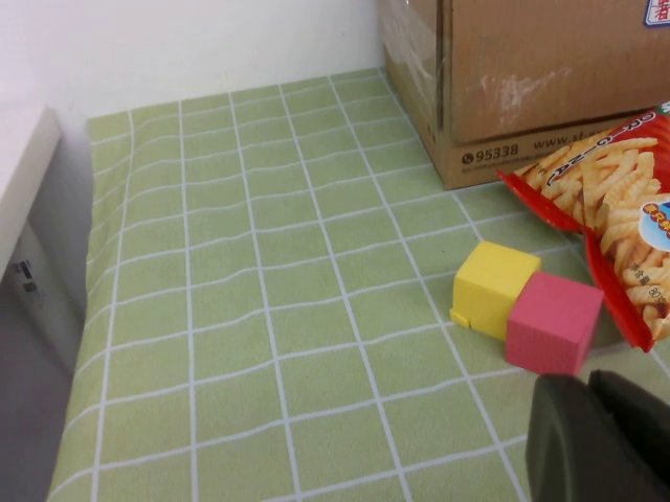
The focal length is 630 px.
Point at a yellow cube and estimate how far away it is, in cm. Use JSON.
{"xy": [495, 289], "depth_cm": 33.3}
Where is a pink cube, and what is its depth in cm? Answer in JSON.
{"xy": [554, 323], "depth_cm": 31.1}
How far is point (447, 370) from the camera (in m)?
0.34
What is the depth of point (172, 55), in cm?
59.1
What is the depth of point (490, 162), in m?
0.45
